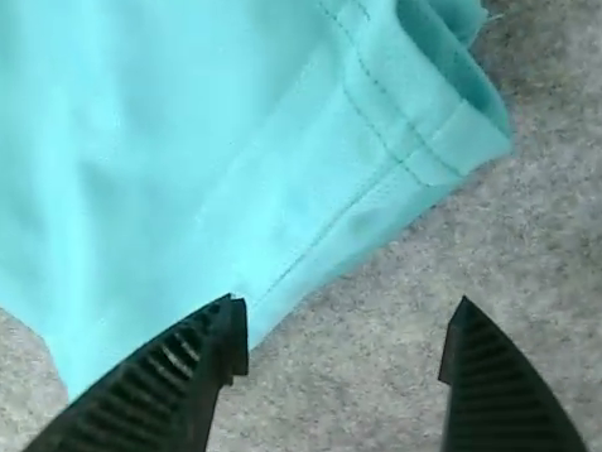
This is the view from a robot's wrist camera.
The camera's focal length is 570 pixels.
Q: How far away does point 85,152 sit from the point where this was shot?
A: 19.5 cm.
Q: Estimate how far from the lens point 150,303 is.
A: 21.9 cm.
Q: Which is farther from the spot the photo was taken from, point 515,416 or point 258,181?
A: Point 258,181.
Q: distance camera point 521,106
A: 15.7 cm.
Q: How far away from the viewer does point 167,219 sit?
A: 20.0 cm.
